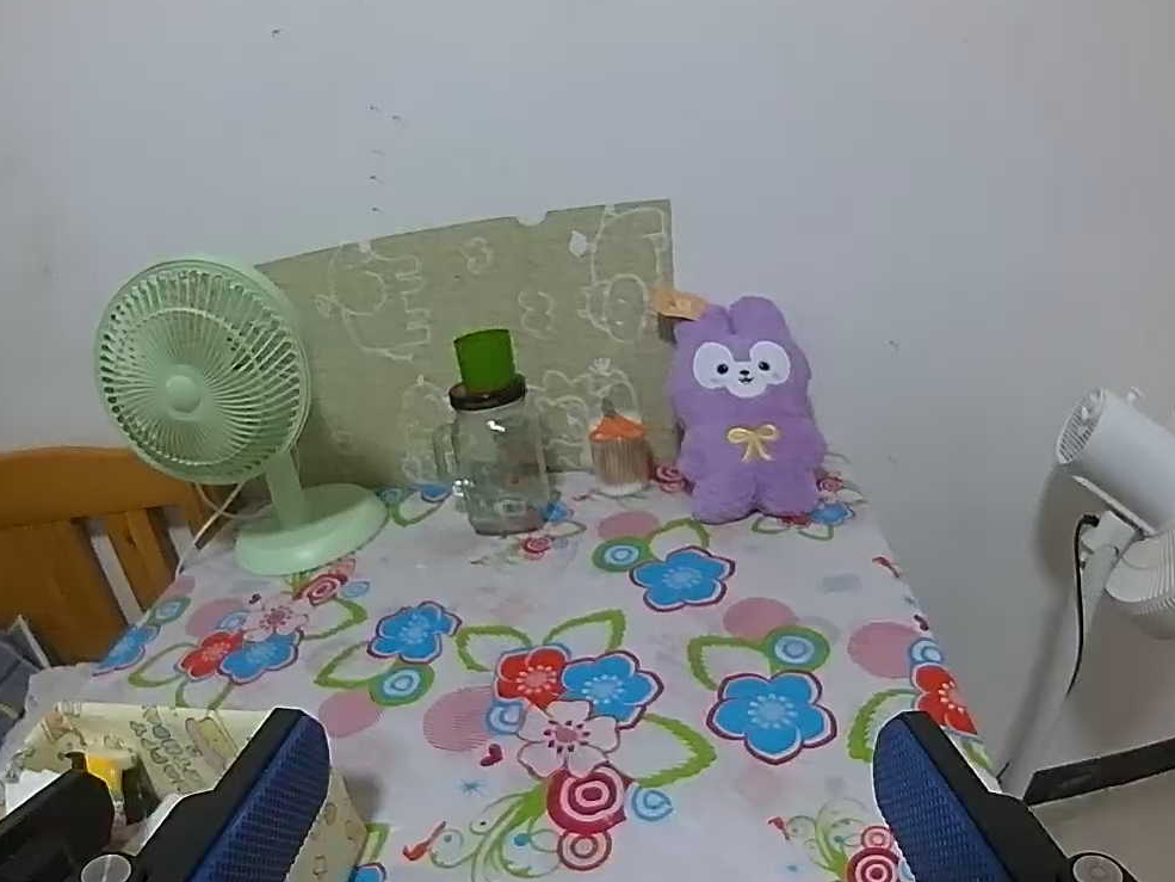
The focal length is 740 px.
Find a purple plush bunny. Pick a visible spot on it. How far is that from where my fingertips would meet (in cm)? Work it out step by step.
Where the fingertips would meet: at (604, 720), depth: about 12.9 cm
Purple plush bunny: at (740, 375), depth: about 65.6 cm
Ahead = object depth - fingertip depth = 65.6 - 12.9 = 52.7 cm
Right of the fingertips: about 12.8 cm
Down from the fingertips: about -16.6 cm
Distance = sqrt(ahead^2 + right^2 + down^2) = sqrt(52.7^2 + 12.8^2 + (-16.6)^2) = 56.7 cm
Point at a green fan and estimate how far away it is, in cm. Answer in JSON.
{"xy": [203, 381], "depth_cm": 54.3}
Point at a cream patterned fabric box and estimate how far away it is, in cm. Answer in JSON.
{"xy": [184, 752], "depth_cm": 35.4}
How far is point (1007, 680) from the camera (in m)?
0.92
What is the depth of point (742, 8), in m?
0.58
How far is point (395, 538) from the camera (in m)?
0.71
